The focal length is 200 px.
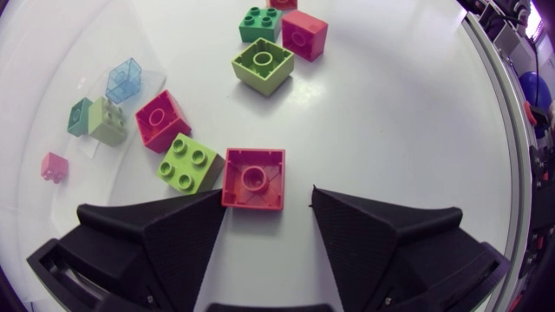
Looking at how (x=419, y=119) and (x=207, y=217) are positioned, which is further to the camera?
(x=419, y=119)

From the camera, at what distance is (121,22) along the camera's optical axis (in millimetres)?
85

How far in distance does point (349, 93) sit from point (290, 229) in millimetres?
106

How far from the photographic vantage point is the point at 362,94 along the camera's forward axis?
137 millimetres

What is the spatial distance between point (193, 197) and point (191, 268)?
31mm

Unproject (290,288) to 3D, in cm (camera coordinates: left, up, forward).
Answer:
(-1.3, -9.0, 9.6)

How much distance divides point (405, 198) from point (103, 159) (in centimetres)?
24.2

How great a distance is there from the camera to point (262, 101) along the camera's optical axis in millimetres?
140

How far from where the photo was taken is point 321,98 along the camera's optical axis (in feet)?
0.453

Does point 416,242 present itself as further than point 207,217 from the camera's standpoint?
No

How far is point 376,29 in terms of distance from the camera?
0.165 metres

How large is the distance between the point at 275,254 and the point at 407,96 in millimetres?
158

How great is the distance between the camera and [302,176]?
0.120m

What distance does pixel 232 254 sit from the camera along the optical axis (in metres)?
0.106

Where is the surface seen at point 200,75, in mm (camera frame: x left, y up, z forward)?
(59, 56, 155)

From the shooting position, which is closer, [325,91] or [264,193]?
[264,193]

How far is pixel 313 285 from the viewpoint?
9.5 cm

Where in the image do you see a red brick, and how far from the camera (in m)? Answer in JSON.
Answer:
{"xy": [252, 177], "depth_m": 0.108}
